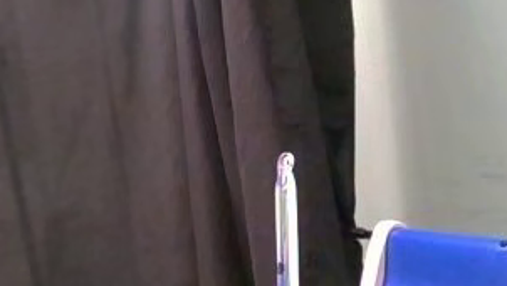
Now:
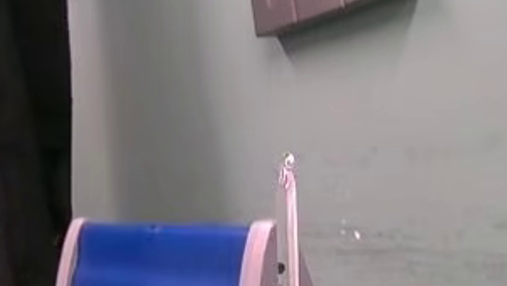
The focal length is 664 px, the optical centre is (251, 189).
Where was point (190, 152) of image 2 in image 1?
[499, 129]
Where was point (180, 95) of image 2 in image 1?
[487, 59]
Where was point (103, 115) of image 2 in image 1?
[388, 88]
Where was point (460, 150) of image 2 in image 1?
out of view
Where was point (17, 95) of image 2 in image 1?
[300, 70]
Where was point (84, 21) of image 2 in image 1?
out of view
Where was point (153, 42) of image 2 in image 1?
out of view
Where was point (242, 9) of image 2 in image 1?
out of view
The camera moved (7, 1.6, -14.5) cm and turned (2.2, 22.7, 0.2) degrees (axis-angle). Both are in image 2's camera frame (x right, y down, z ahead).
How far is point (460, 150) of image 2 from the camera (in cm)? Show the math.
In image 1: out of view, so can't triangulate
Estimated depth: about 74.8 cm
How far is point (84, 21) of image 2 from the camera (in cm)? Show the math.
In image 1: out of view, so can't triangulate
Estimated depth: about 141.0 cm
